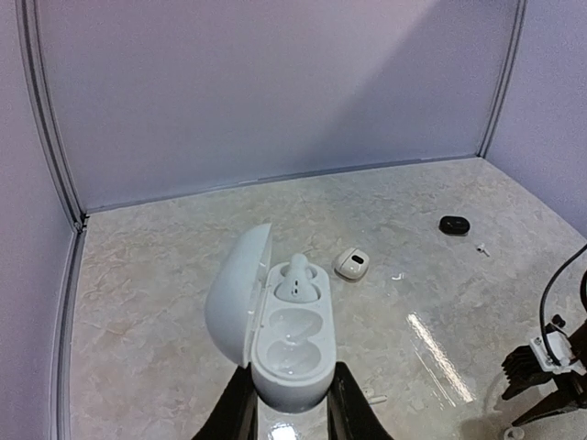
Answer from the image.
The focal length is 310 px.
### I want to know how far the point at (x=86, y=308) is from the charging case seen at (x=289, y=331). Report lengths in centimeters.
41.8

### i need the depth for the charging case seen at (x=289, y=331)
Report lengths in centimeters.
8.6

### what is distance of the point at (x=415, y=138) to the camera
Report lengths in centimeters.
78.9

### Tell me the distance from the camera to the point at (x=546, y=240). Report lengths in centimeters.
55.5

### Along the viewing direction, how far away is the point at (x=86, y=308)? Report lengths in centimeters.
36.9

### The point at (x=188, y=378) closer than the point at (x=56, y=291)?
yes

